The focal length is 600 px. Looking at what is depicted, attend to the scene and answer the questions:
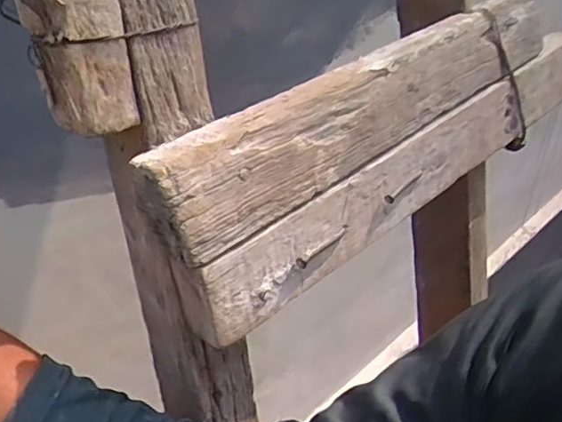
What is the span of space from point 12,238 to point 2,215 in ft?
0.08

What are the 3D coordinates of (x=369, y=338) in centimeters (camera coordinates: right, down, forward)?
(15.1, 21.9, 102.9)

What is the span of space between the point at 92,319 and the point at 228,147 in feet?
1.12

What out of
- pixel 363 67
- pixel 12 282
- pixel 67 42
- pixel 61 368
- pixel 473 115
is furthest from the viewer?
pixel 12 282

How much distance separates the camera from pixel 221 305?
316 millimetres

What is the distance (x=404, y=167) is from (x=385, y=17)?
375 millimetres

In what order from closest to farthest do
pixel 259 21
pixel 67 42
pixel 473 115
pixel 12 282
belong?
pixel 67 42, pixel 473 115, pixel 12 282, pixel 259 21

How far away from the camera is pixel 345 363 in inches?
39.95

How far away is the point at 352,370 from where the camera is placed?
1025 millimetres

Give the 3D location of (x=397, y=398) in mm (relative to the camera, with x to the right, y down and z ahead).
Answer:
(59, 95, 305)

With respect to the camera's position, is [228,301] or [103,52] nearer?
[103,52]

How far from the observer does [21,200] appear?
46.1cm

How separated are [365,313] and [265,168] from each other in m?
0.73

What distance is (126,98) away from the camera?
0.29 meters

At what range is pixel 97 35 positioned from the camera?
27.5 cm

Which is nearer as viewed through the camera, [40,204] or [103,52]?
[103,52]

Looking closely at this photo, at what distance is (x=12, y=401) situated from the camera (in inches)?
11.93

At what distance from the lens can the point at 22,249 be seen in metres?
0.49

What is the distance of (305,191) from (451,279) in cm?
28.3

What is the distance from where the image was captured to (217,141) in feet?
0.98

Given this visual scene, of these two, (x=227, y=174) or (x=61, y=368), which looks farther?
(x=61, y=368)

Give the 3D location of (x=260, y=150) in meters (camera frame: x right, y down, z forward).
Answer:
(-0.011, -0.031, 0.313)

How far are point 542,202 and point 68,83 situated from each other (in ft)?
4.94
